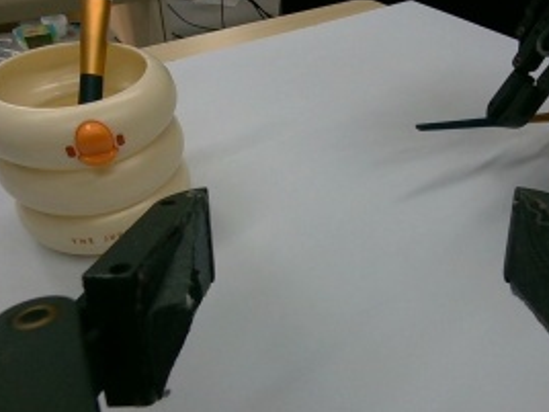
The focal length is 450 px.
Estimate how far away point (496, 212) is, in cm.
32.2
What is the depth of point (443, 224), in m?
0.308
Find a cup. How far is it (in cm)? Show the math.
Pixel: (89, 158)
Opposite edges: (3, 184), (175, 90)
Size in the image = sqrt((175 - 3)**2 + (184 - 90)**2) = 196 px
Actual size ~ 10.1 cm
Depth = focal length * actual size / size in the image = 450 * 10.1 / 196 = 23.2 cm
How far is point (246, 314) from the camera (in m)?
0.241
